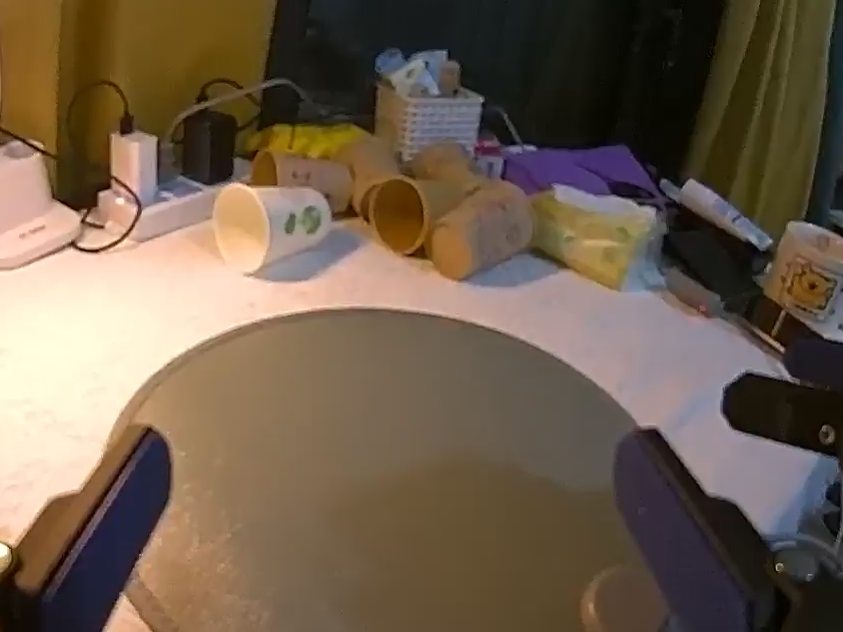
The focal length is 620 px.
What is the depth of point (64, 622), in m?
0.068
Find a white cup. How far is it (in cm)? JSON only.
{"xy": [271, 223], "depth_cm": 47.1}
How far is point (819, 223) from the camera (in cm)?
102.6
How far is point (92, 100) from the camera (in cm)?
51.6
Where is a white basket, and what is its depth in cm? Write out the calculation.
Pixel: (416, 123)
Edge pixels: (376, 121), (479, 128)
Size in pixels = √((479 − 376)² + (128 − 121)²) = 103 px
Actual size ≈ 11.9 cm
Distance = focal length × actual size / size in pixels = 620 × 11.9 / 103 = 71.6 cm
